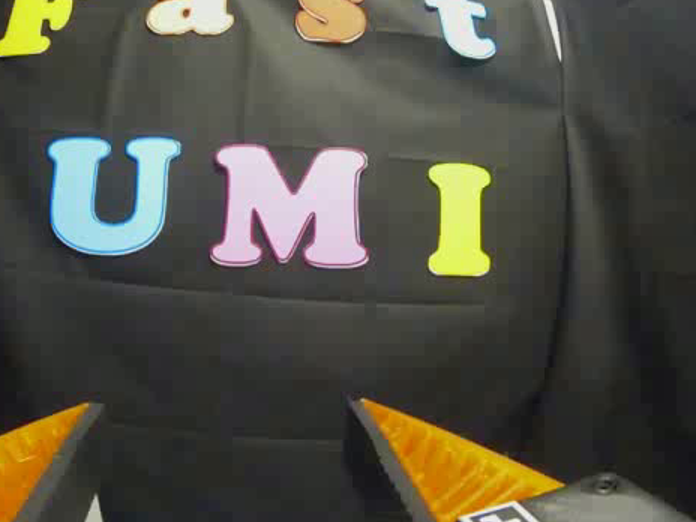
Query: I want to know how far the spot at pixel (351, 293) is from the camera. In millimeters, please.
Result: About 1083 mm.
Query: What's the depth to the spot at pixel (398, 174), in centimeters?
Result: About 119.6 cm.
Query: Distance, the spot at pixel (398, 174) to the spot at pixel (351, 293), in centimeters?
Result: About 36.0 cm.
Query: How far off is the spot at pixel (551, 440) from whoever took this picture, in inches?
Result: About 41.4 in.
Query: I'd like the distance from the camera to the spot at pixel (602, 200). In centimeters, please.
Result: About 116.9 cm.
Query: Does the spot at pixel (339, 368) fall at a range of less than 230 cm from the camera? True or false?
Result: True.
